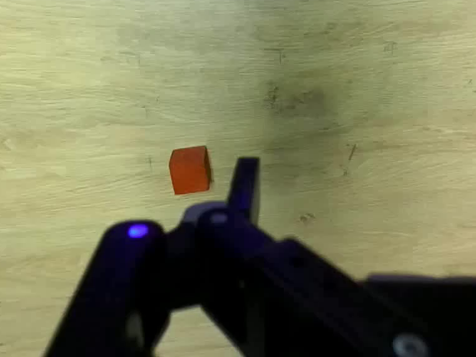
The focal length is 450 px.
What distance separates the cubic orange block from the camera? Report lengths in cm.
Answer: 51.1 centimeters.
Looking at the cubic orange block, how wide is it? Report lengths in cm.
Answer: 4.4 centimeters.
